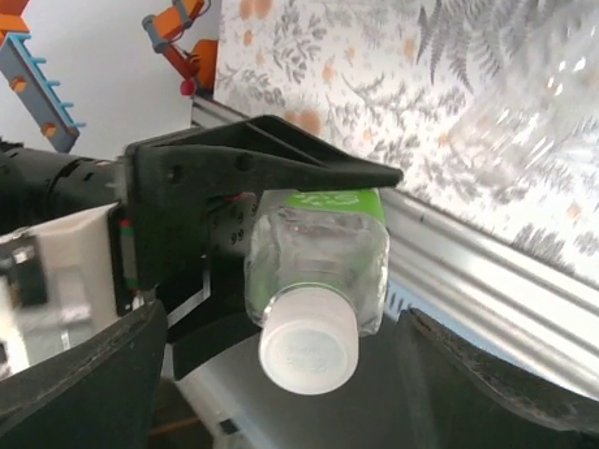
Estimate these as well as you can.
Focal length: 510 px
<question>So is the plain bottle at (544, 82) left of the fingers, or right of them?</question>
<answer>I'm going with right.</answer>
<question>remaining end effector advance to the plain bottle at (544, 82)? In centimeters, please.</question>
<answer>Approx. 26.9cm.</answer>
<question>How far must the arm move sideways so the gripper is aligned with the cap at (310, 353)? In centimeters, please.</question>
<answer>Maybe 0.9cm to the right.</answer>
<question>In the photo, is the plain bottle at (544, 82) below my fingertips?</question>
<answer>No.</answer>
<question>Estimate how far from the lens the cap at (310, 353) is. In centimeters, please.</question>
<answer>16.0cm, roughly.</answer>
